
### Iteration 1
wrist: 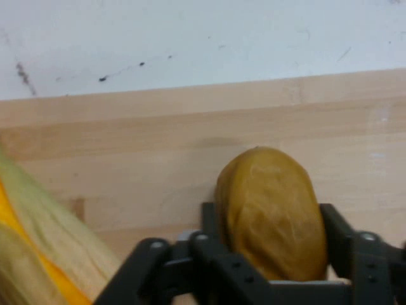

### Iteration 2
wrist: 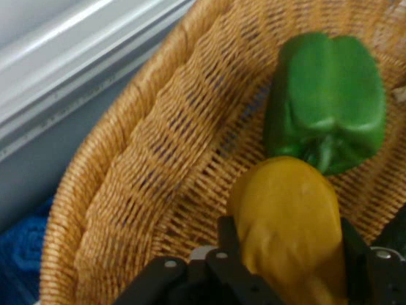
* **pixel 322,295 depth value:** 14.4 centimeters.
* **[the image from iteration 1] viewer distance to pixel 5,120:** 27.8 centimeters.
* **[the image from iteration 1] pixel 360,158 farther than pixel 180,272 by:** 13.1 centimeters.
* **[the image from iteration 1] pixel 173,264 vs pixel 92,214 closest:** Pixel 173,264.
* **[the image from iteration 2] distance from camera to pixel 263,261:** 15.1 centimeters.
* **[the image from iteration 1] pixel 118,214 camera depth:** 25.4 centimeters.
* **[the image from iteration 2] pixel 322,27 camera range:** 30.4 centimeters.
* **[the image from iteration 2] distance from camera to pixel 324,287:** 14.5 centimeters.
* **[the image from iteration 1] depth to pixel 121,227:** 25.1 centimeters.
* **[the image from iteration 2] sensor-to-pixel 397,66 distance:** 31.0 centimeters.
